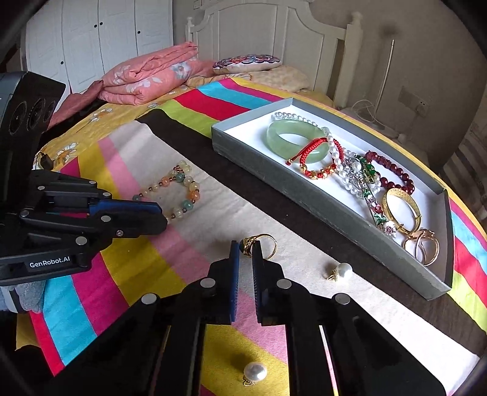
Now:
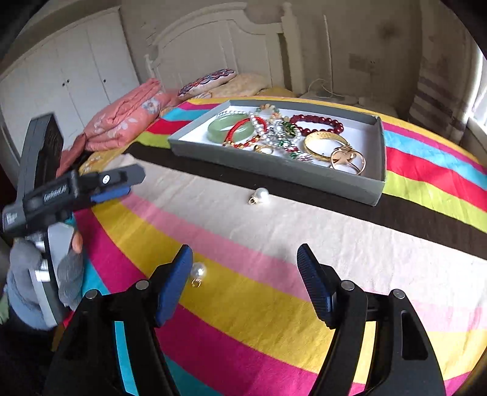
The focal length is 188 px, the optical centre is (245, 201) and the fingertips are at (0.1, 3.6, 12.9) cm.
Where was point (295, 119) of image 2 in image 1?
[370, 157]
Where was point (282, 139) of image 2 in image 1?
[364, 187]
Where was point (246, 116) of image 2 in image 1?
[319, 131]
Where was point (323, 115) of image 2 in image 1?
[395, 163]
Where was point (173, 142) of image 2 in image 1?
[218, 133]
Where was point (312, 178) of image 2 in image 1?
[390, 256]
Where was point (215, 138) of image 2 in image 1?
[278, 148]
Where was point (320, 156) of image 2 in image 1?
[399, 226]
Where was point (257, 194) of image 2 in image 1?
[341, 269]
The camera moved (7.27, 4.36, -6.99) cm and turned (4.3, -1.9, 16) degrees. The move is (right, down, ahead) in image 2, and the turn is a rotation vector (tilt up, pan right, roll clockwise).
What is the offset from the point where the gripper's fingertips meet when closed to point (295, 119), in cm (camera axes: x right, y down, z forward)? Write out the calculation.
Match in image 1: (370, 157)
Lens distortion: too large to triangulate
Depth by eye ≈ 27.5 cm
Right of the camera ≈ 8.2 cm
Down from the camera ≈ -13.2 cm
Offset = (right, down, depth) − fingertips = (8.2, -13.2, 27.5) − (0.1, 3.6, 12.9) = (8.1, -16.8, 14.6) cm
Would closing now pinch that exact spot? no
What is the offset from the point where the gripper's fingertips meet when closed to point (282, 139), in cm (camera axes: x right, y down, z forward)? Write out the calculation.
Match in image 1: (364, 187)
Lens distortion: too large to triangulate
Depth by eye ≈ 23.4 cm
Right of the camera ≈ 4.9 cm
Down from the camera ≈ -8.1 cm
Offset = (right, down, depth) − fingertips = (4.9, -8.1, 23.4) − (0.1, 3.6, 12.9) = (4.8, -11.7, 10.5) cm
Would closing now pinch that exact spot? no
